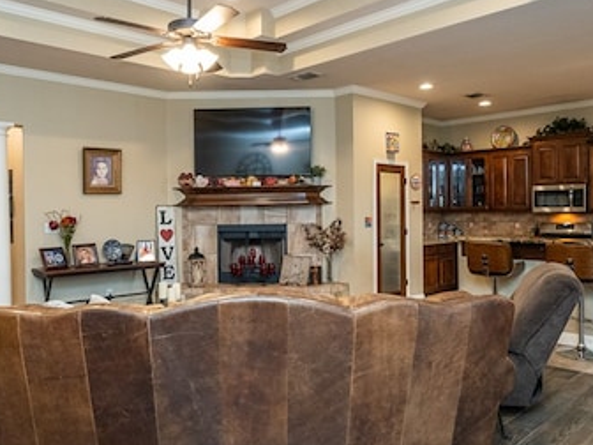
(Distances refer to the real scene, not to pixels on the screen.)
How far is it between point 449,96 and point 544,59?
186 cm

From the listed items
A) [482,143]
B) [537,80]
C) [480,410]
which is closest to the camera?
[480,410]

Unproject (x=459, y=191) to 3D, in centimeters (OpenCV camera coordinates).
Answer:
(276, -53, 920)

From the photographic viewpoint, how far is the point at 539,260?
5610 millimetres

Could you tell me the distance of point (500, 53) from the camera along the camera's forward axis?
537 cm

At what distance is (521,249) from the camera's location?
568 cm

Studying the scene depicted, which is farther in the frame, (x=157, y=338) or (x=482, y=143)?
(x=482, y=143)

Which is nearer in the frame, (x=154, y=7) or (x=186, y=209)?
(x=154, y=7)

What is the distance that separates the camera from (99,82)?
20.7 feet

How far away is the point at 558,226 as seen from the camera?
826 centimetres

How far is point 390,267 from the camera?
7234 millimetres

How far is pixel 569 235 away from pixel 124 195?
251 inches

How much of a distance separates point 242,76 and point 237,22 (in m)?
0.74

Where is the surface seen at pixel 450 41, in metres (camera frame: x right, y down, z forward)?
(1.40, -1.64, 4.91)

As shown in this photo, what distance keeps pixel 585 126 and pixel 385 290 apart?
3767 millimetres

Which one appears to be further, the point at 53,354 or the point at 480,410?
the point at 480,410

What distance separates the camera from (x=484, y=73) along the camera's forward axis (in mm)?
6142

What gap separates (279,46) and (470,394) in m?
2.46

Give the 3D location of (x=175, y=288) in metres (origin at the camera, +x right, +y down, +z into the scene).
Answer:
(-1.01, 0.55, 4.50)

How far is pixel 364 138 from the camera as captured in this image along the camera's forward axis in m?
6.81

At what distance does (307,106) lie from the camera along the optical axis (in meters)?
6.87

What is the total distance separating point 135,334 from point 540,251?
454 centimetres

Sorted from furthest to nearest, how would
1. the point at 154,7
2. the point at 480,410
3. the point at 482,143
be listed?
the point at 482,143, the point at 154,7, the point at 480,410
